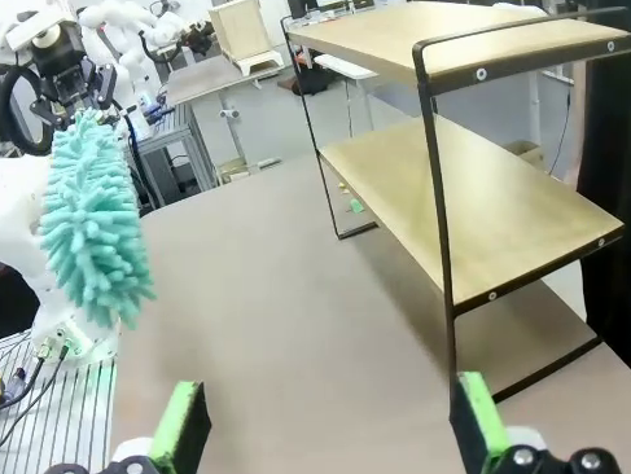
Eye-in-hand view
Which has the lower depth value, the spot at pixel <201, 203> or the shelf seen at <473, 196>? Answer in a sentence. Between the spot at pixel <201, 203> and the shelf seen at <473, 196>, the lens is nearest to the shelf seen at <473, 196>.
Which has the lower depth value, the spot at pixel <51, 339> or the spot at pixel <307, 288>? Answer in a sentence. Between the spot at pixel <51, 339> and the spot at pixel <307, 288>, the lens is nearest to the spot at pixel <307, 288>.
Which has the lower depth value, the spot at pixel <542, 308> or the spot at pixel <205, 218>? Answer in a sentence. Between the spot at pixel <542, 308> and the spot at pixel <205, 218>, the lens is nearest to the spot at pixel <542, 308>.
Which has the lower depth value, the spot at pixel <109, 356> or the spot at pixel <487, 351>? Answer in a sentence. Between the spot at pixel <109, 356> and the spot at pixel <487, 351>, the lens is nearest to the spot at pixel <487, 351>.
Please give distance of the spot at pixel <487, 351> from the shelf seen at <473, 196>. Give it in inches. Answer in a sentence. distance from the spot at pixel <487, 351> to the shelf seen at <473, 196> is roughly 7.1 inches
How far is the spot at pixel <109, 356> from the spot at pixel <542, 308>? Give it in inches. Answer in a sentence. The vector from the spot at pixel <109, 356> to the spot at pixel <542, 308> has a length of 31.2 inches.
